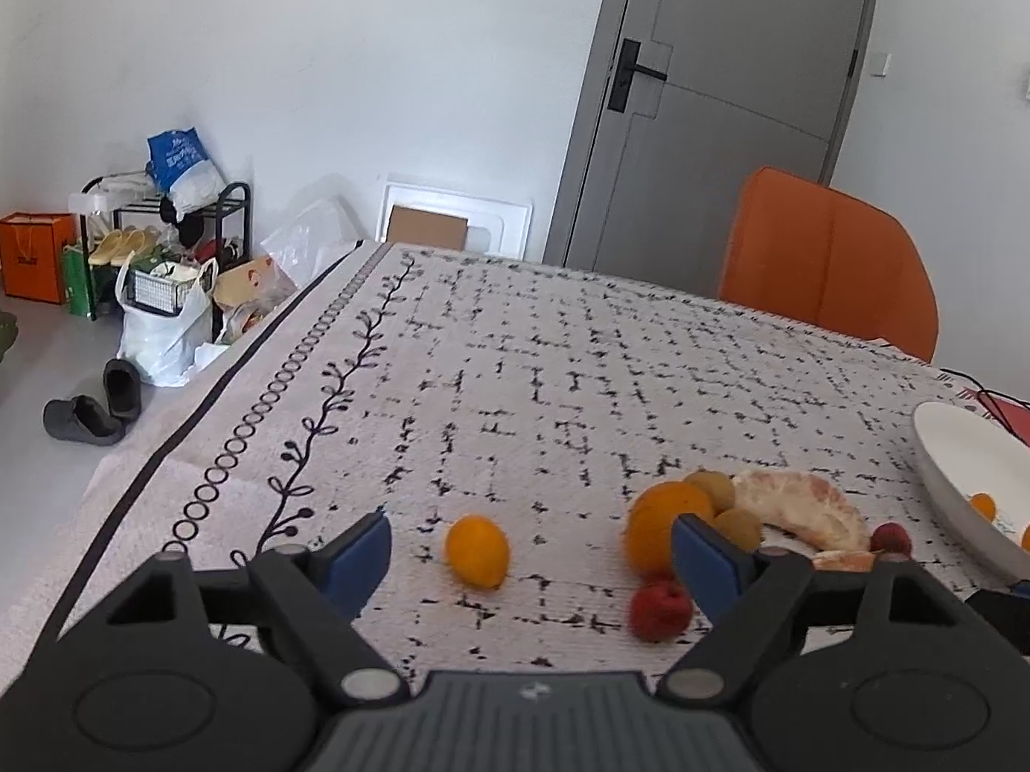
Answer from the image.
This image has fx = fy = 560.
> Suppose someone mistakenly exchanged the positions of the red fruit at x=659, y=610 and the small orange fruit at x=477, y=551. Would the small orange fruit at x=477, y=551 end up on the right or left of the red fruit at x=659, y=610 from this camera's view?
right
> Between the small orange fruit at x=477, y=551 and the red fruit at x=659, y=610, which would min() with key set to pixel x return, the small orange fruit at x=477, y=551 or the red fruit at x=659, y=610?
the small orange fruit
